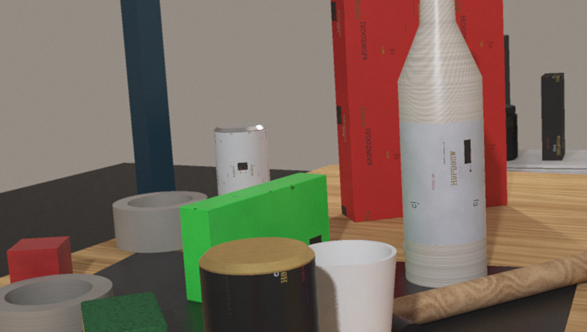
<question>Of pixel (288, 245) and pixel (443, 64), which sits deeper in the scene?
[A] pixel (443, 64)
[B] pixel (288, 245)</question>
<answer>[A]</answer>
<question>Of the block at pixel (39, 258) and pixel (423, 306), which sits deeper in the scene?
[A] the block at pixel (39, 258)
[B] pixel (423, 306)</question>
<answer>[A]</answer>
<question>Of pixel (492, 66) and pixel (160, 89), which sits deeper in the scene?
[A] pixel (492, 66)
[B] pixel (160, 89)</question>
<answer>[B]</answer>
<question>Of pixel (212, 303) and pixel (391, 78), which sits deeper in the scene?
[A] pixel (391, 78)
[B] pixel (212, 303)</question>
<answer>[A]</answer>
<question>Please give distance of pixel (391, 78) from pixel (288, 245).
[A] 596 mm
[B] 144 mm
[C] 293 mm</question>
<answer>[A]</answer>
